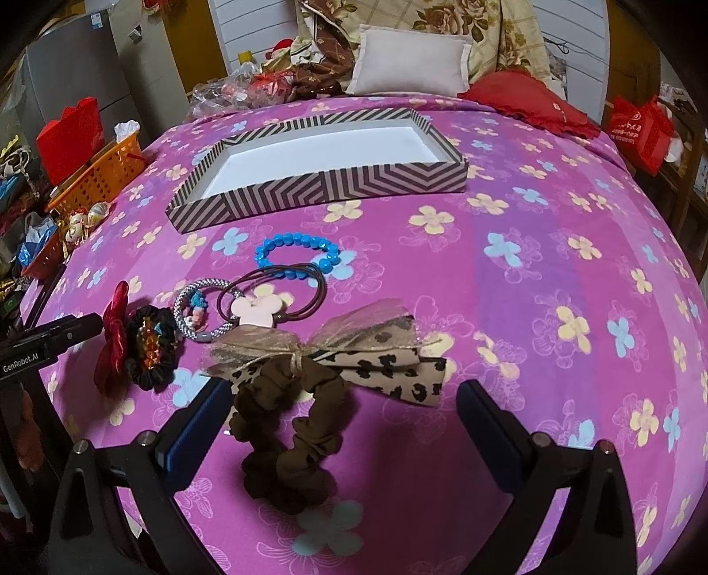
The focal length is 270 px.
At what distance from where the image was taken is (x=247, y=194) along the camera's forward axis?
0.782 ft

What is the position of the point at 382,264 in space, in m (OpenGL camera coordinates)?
(0.031, 0.028, -0.200)

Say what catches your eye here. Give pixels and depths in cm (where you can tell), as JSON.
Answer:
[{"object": "pillow", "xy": [412, 62]}, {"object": "silver ring band", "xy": [195, 310]}, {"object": "blue bead bracelet", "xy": [294, 254]}, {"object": "black beaded scrunchie", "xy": [151, 345], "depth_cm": 17.2}, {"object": "striped shallow box", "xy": [336, 184], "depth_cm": 23.8}, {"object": "leopard bow", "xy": [319, 389], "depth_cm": 12.7}]

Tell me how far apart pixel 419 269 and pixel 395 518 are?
0.163 meters

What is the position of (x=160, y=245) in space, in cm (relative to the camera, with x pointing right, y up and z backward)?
(-21.9, 6.9, -26.9)

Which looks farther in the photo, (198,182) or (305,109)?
(305,109)

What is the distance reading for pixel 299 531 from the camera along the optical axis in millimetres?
102

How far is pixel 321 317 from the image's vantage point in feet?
0.591

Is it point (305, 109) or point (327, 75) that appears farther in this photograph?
point (327, 75)

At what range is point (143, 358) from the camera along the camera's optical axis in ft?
0.552

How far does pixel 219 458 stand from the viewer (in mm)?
129

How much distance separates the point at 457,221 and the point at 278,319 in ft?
0.570

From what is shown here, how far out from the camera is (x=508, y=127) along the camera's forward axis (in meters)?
0.382

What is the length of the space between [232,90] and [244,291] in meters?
1.054

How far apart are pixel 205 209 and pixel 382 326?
0.760ft

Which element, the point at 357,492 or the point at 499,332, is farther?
the point at 499,332

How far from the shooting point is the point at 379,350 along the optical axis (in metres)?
0.118

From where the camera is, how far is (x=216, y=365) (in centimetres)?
14.1
